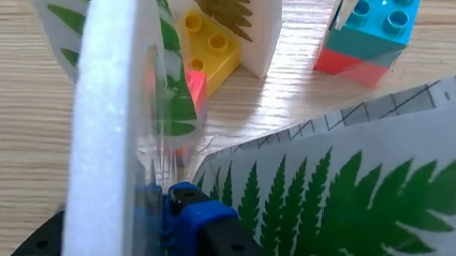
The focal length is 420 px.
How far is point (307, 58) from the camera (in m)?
0.22
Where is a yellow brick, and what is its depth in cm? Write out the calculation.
Pixel: (212, 50)
Edges: (187, 12), (227, 76)
Apparent span = √((227 − 187)² + (76 − 12)²) = 75 px
True span ≈ 3.6 cm
Distance from the camera = focal length × true span / apparent span = 420 × 3.6 / 75 = 20.2 cm
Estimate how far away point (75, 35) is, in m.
0.13
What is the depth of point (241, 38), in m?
0.20
